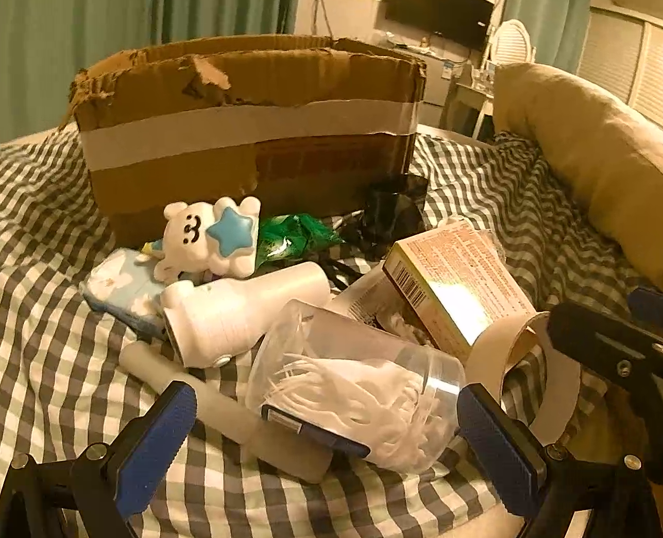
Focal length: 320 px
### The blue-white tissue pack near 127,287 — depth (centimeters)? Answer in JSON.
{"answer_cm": 17.1}

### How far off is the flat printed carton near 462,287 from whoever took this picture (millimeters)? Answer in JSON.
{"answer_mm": 180}

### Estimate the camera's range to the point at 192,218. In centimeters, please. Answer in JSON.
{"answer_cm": 17.6}

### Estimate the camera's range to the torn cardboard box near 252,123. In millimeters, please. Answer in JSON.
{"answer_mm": 187}

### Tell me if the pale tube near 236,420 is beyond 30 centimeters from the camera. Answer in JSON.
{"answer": false}

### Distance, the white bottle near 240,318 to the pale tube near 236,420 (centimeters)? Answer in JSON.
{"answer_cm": 5.2}

